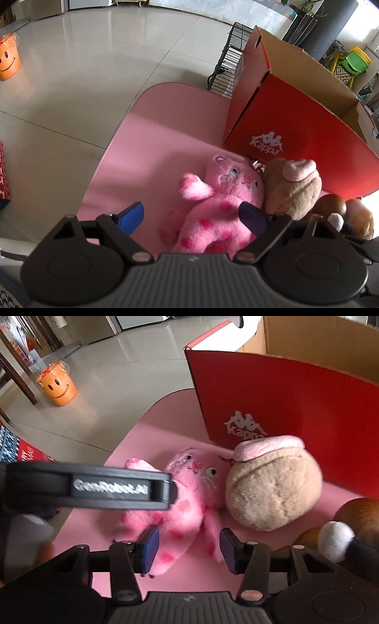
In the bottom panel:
The segment joining the point at (248, 578) and the floor seen at (110, 375) has a length of 127.0 centimetres.
Ranking the point at (77, 550) and the floor seen at (110, 375) by depth, the farther comes out as the floor seen at (110, 375).
The distance between the lens and the point at (343, 418) is 12.8 centimetres.
